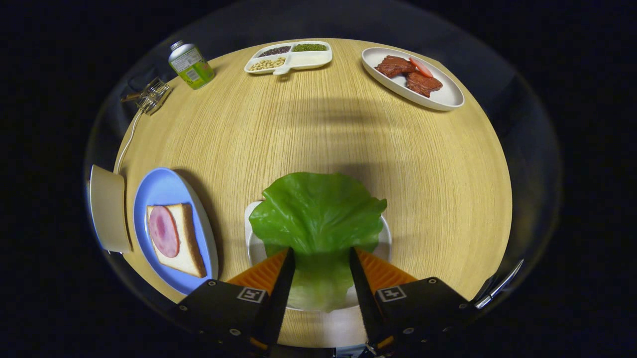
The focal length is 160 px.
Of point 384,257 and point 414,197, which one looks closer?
point 384,257

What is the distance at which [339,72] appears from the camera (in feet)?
0.66

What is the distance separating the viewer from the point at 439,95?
187mm

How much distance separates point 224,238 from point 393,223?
195mm

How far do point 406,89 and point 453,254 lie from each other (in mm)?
257

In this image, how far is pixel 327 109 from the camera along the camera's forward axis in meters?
0.19

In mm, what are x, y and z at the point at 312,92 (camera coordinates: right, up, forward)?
(-15, 151, 194)

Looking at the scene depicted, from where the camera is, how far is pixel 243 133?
0.18m

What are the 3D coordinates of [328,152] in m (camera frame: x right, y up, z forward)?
(0.006, 0.042, 0.176)

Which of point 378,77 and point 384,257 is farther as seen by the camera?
point 378,77

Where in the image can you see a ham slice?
(163, 231)

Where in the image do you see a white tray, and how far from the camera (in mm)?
(385, 238), 146 mm

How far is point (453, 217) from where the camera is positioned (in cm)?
15.8

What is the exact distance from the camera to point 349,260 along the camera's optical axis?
136 millimetres

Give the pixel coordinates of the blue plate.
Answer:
(159,189)

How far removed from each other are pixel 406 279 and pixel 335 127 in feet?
0.61

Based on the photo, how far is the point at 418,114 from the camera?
181mm

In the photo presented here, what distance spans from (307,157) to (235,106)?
0.16 meters

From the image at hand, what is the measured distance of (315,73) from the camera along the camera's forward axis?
203 millimetres
